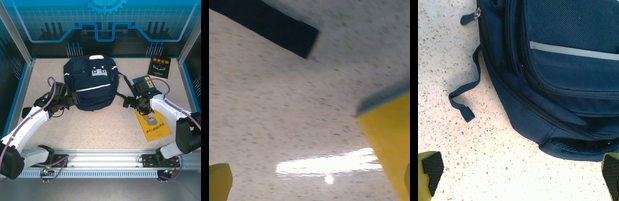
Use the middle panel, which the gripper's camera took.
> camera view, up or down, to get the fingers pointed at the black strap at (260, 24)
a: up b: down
a
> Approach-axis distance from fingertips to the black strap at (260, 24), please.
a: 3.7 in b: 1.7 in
a
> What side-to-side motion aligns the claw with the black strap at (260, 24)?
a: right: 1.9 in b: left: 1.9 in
b
